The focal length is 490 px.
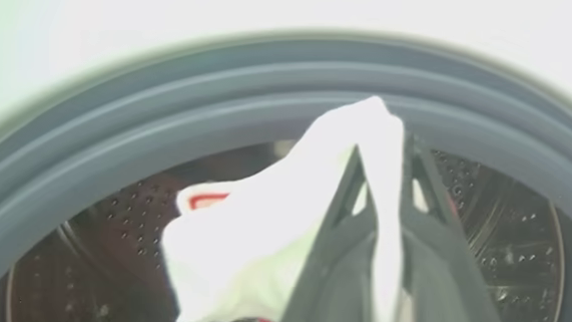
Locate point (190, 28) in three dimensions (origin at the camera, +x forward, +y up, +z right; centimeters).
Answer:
(15.5, 4.0, -2.8)

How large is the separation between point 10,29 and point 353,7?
0.10 metres

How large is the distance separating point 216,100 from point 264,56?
2.1 centimetres

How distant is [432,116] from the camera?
156 mm

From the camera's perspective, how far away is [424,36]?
5.88 inches

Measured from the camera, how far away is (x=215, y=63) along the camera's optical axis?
159 millimetres

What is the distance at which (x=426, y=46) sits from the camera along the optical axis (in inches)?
5.96

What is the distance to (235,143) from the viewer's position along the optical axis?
167mm

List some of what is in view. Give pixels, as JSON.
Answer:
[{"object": "jersey", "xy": [240, 245]}]

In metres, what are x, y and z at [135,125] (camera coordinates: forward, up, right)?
(0.168, 0.011, -0.046)

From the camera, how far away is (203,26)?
0.15 meters

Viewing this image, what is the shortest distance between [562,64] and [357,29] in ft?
0.23

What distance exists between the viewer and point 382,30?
15.0 cm

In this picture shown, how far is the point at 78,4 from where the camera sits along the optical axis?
154 millimetres

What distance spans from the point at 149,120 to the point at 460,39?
4.01 inches
